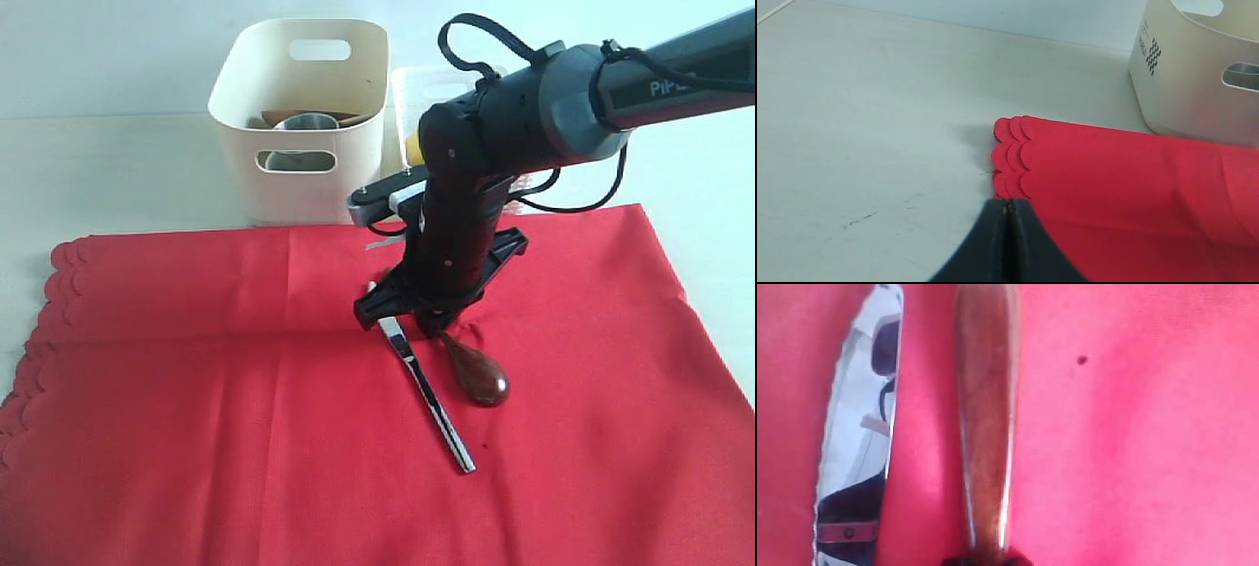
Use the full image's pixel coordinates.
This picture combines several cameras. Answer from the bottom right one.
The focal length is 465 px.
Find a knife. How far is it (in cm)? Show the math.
Position in the image: (853, 501)
Edges: (816, 485), (884, 494)
Size in the image = sqrt((884 - 816)^2 + (494 - 485)^2) = 69 px
Actual size ≈ 1.6 cm
Depth = focal length * actual size / size in the image = 465 * 1.6 / 69 = 10.8 cm
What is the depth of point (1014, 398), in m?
0.103
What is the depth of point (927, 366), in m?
0.105
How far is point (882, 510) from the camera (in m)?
0.113
